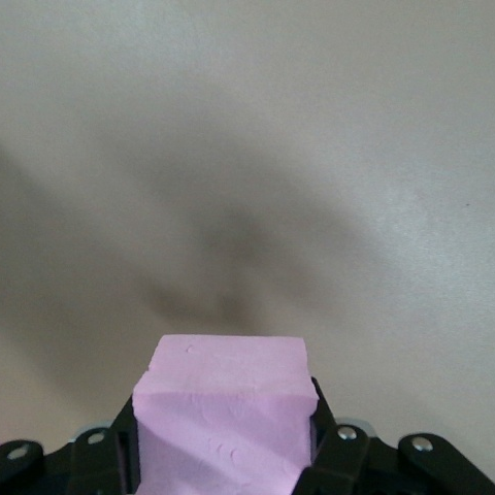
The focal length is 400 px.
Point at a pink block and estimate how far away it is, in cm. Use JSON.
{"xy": [225, 404], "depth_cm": 12.6}
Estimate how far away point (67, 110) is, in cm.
32.2
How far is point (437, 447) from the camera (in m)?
0.103
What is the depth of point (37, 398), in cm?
35.2
